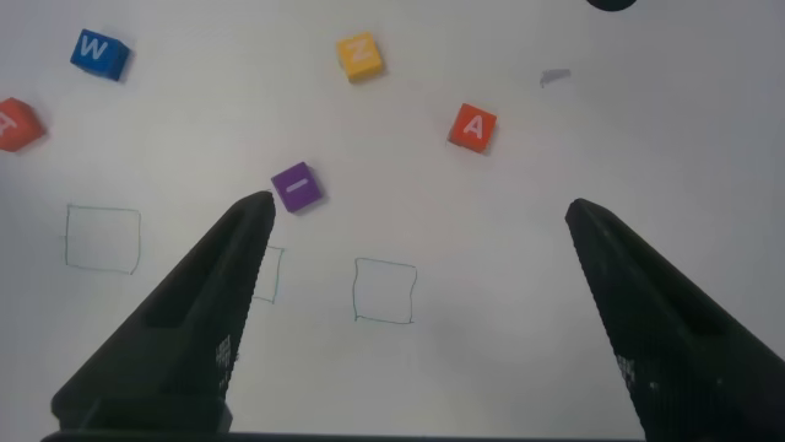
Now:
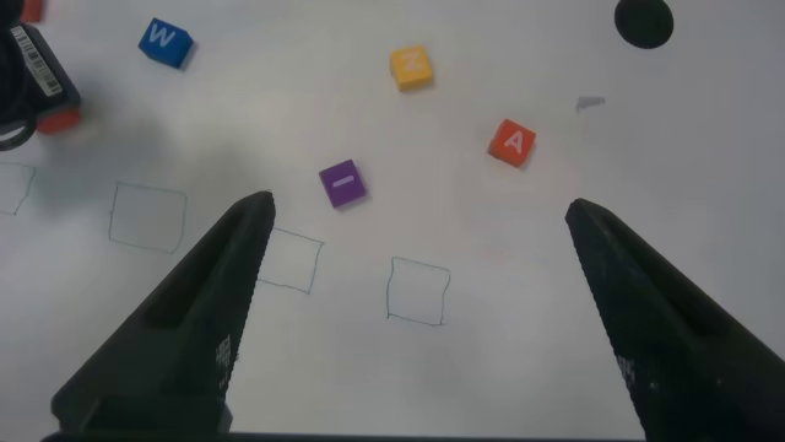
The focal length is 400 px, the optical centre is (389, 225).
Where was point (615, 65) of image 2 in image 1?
[580, 33]
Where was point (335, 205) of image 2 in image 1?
[292, 210]
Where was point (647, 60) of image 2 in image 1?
[616, 24]
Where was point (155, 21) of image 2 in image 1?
[84, 32]
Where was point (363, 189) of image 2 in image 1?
[319, 191]
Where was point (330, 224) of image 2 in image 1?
[289, 229]
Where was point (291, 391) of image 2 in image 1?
[264, 399]
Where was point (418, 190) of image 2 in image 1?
[378, 187]
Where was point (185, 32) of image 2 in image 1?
[118, 41]
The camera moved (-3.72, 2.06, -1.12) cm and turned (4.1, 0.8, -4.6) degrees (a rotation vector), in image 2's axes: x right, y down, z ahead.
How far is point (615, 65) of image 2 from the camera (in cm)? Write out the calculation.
In image 1: (580, 33)
Lens distortion: small
Without the rotation = (580, 33) rotated by (-4.1, -0.8, 4.6) degrees = (581, 83)
Parallax in x = 581 − 615 = -34 px
Pixels from centre = 581 − 389 = 192 px
Depth = (focal length × move right − pixels from centre × move ahead) / parallax = (400 × (-3.72) − 192 × (-1.12)) / (-34) = (-1488 − (-215.04)) / (-34) = -1272.96 / (-34) = 37.4 cm
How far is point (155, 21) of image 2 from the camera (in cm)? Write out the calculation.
In image 1: (84, 32)
Lens distortion: small
Without the rotation = (84, 32) rotated by (-4.1, -0.8, 4.6) degrees = (100, 41)
Parallax in x = 100 − 155 = -55 px
Pixels from centre = 100 − 389 = -289 px
Depth = (focal length × move right − pixels from centre × move ahead) / parallax = (400 × (-3.72) − (-289) × (-1.12)) / (-55) = (-1488 − 323.68) / (-55) = -1811.68 / (-55) = 32.9 cm
